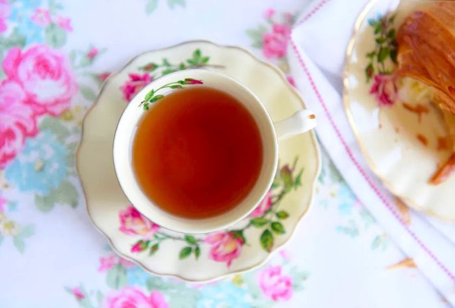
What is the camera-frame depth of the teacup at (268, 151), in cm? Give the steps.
Opposite edges: (244, 85), (149, 220)
Physical size across the view ≈ 9.6 cm
Size in the image = √((244 - 149)² + (220 - 85)²) = 165 px
Focal length ≈ 760 px
Depth = focal length · physical size / size in the image = 760 · 9.6 / 165 = 44.2 cm
